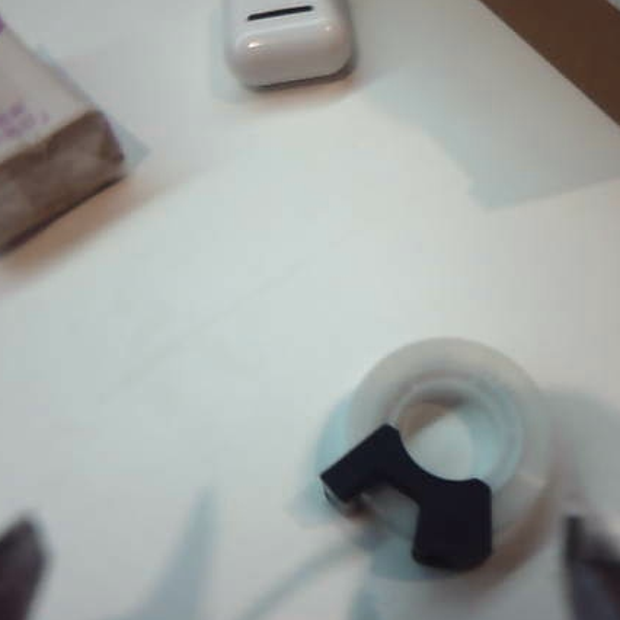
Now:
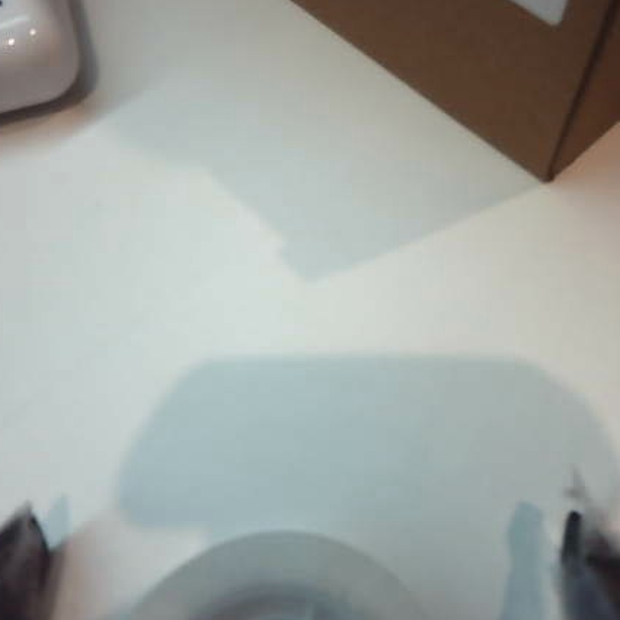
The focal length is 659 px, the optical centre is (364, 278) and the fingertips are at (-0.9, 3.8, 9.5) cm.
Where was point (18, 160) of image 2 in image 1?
[306, 111]
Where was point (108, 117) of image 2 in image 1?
[365, 88]
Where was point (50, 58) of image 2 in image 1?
[337, 47]
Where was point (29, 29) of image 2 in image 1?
[326, 26]
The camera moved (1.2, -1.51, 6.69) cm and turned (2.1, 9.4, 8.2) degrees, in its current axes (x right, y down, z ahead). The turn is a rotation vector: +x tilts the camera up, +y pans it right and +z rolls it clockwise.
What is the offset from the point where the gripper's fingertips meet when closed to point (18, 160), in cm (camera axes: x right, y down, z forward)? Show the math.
In image 1: (306, 111)
Lens distortion: small
Corrected for the turn = (306, 111) rotated by (-2.1, -9.4, -8.2) degrees = (173, 150)
Shift in x = 173 - 18 = 155 px
Pixels from centre = 173 - 364 = -191 px
Depth = (focal length × move right - pixels from centre × move ahead) / shift = (659 × 1.2 - (-191) × 6.69) / 155 = (790.8 - (-1277.79)) / 155 = 2068.59 / 155 = 13.3 cm
Right of the camera = (x - centre x) × depth / focal length = (18 - 364) × 13.3 / 659 = -7.0 cm
Down from the camera = (y - centre y) × depth / focal length = (160 - 278) × 13.3 / 659 = -2.4 cm
From the fingertips = (right, down, depth) - fingertips = (-7.0, -2.4, 13.3) - (-0.9, 3.8, 9.5) = (-6.1, -6.2, 3.8) cm
Would the fingertips close on that exact spot? no
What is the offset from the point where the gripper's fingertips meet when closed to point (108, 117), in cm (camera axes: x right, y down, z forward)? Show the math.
In image 1: (365, 88)
Lens distortion: small
Corrected for the turn = (365, 88) rotated by (-2.1, -9.4, -8.2) degrees = (231, 121)
Shift in x = 231 - 108 = 123 px
Pixels from centre = 231 - 364 = -133 px
Depth = (focal length × move right - pixels from centre × move ahead) / shift = (659 × 1.2 - (-133) × 6.69) / 123 = (790.8 - (-889.77)) / 123 = 1680.57 / 123 = 13.7 cm
Right of the camera = (x - centre x) × depth / focal length = (108 - 364) × 13.7 / 659 = -5.3 cm
Down from the camera = (y - centre y) × depth / focal length = (117 - 278) × 13.7 / 659 = -3.3 cm
From the fingertips = (right, down, depth) - fingertips = (-5.3, -3.3, 13.7) - (-0.9, 3.8, 9.5) = (-4.4, -7.1, 4.2) cm
Would the fingertips close on that exact spot? no
